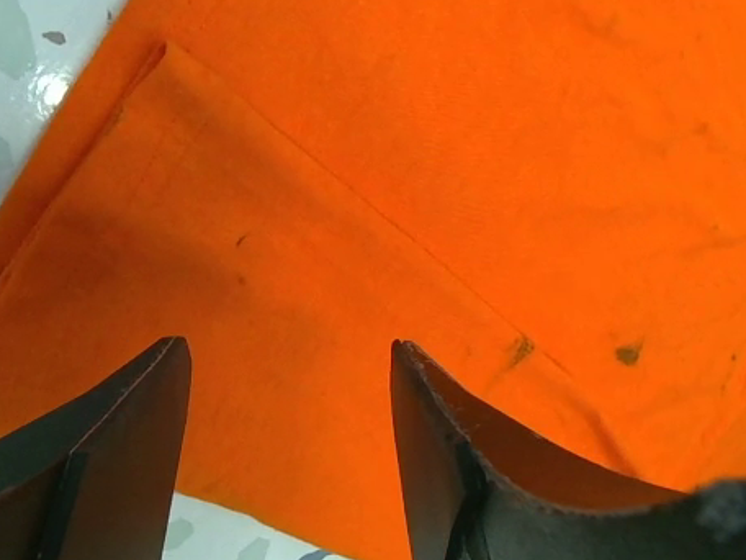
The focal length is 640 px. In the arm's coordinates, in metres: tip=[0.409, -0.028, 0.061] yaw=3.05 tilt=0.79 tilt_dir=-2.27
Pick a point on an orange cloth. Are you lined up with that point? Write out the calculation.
Orange cloth: pixel (473, 102)
Going straight down, the gripper lands at: (211, 297)
Gap right in the image ≈ 0.101 m
Gap up in the image ≈ 0.057 m
Image right, in the arm's axes = (cos(yaw), sin(yaw)) = (cos(3.05), sin(3.05)) = (-0.996, 0.091)
Image up, in the arm's axes = (-sin(yaw), cos(yaw)) = (-0.091, -0.996)
Move = gap right * image right + gap up * image up = 0.101 * (-0.996, 0.091) + 0.057 * (-0.091, -0.996) = (-0.106, -0.048) m
Goal = tip + move = (0.409, -0.028) + (-0.106, -0.048) = (0.303, -0.076) m
Length of the move = sqrt((-0.106)^2 + (-0.048)^2) = 0.116 m
Lined up (within 0.02 m)? 0.116 >= 0.02, so no
